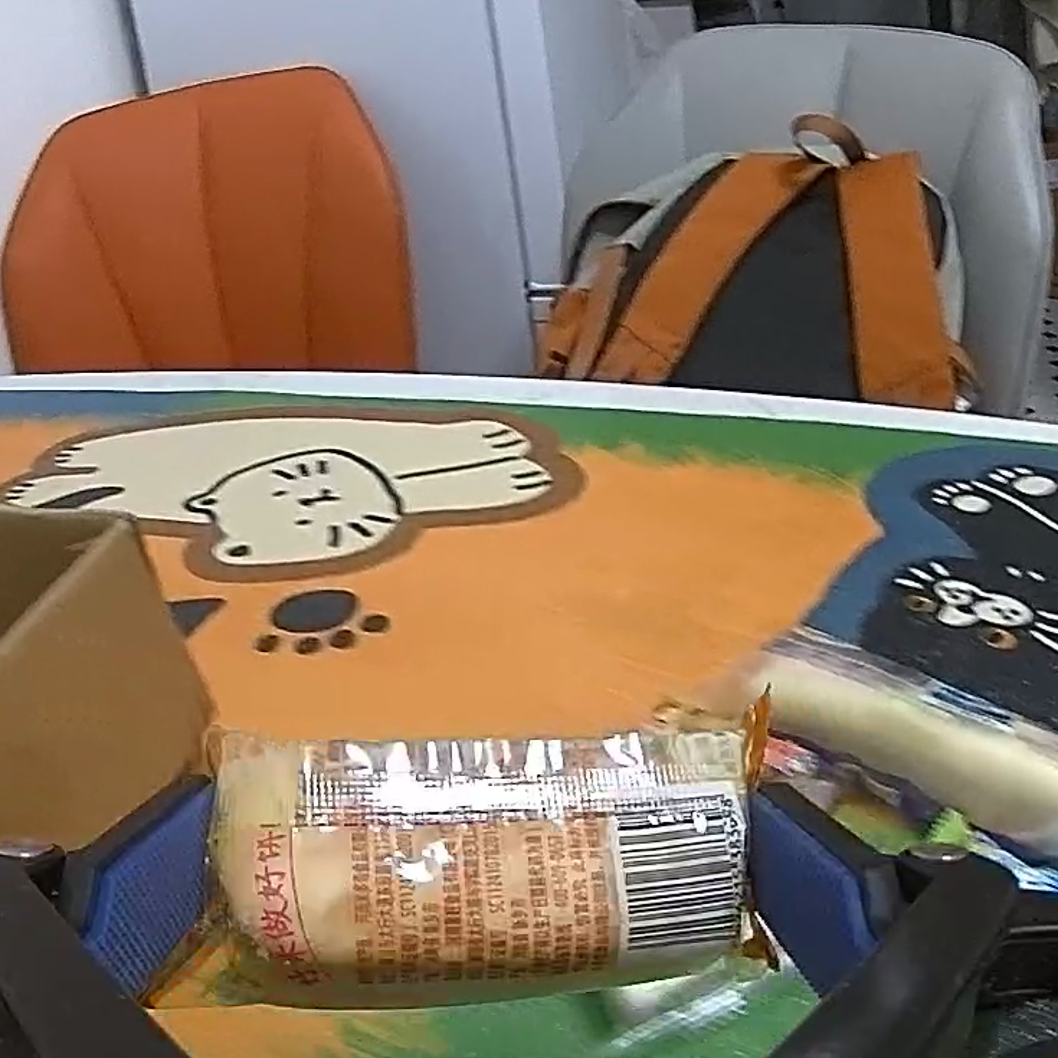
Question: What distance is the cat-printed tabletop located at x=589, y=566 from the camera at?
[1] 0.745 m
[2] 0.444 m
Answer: 2

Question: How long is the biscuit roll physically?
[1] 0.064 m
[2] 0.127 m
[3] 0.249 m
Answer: 1

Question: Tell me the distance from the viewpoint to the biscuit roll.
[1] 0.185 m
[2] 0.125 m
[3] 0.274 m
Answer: 2

